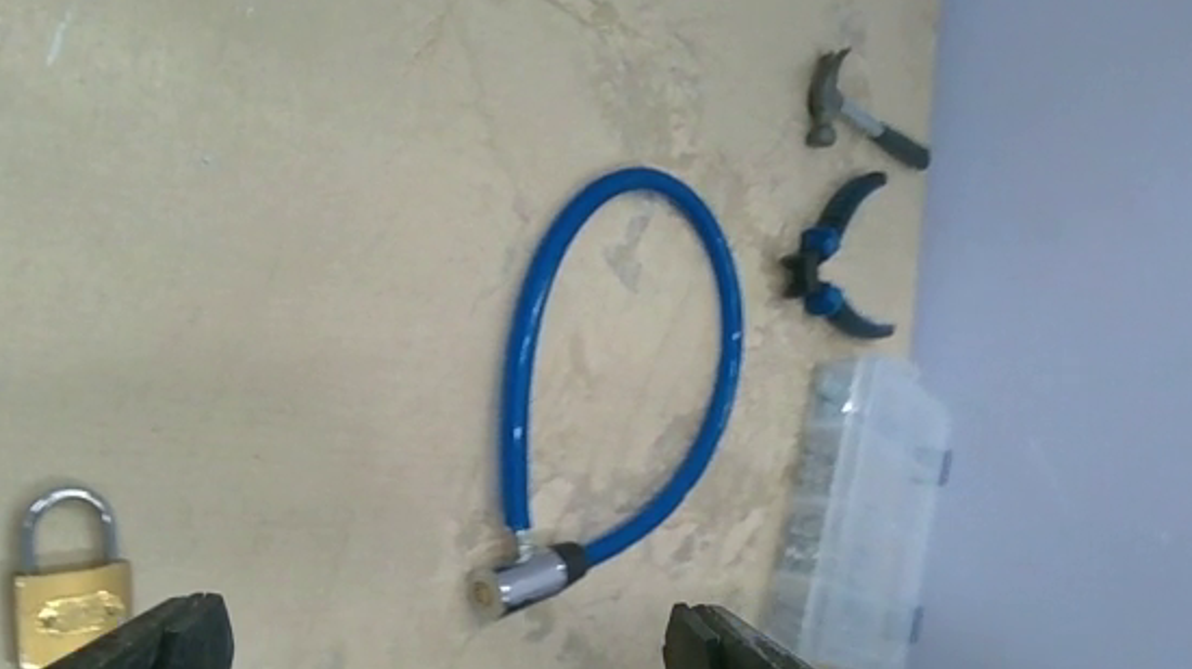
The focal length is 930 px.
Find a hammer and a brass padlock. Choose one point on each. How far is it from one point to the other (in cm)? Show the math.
Hammer: pixel (828, 105), depth ≈ 59.2 cm
Brass padlock: pixel (70, 600), depth ≈ 29.8 cm
Offset in the image plane ≈ 44.5 cm
Depth offset = 59.2 - 29.8 = 29.4 cm
Straight-line distance = √(offset in the image plane² + depth offset²) = √(44.5² + 29.4²) = 53.3 cm
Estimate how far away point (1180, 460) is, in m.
0.631
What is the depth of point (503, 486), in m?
0.429
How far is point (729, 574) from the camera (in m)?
0.577
